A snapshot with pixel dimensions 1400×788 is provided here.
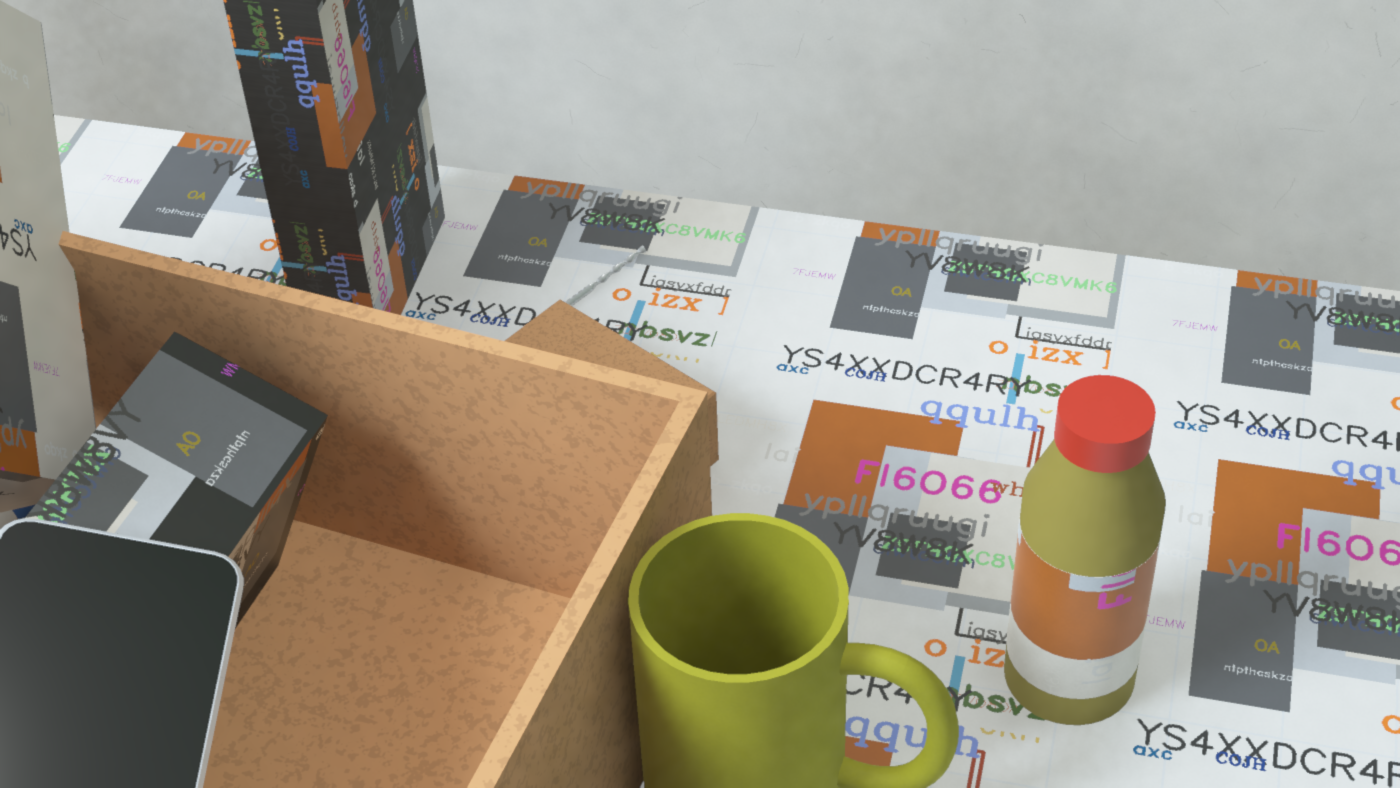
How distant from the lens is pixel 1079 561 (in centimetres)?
69.3

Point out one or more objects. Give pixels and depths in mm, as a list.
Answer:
- mug (758, 623): 719 mm
- bottle (1086, 556): 691 mm

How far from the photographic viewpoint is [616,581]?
0.659m

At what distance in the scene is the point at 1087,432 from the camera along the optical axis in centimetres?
66.9

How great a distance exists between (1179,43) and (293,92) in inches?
21.22

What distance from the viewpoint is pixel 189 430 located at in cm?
71.6

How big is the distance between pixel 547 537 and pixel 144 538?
0.490 feet

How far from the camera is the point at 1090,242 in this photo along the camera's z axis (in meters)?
1.262

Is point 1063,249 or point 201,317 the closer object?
point 201,317

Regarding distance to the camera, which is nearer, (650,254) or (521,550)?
(521,550)

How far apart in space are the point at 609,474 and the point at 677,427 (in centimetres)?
5.5

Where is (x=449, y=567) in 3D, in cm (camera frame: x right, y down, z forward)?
(-9.2, 6.4, 80.8)

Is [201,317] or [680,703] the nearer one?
[680,703]

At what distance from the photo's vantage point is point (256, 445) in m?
0.721

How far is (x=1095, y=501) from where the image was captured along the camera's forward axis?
681 millimetres

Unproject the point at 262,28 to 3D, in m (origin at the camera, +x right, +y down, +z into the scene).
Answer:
(-0.156, -0.131, 0.784)

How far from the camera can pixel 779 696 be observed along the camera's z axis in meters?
0.647

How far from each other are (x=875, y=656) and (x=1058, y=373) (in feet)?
0.811
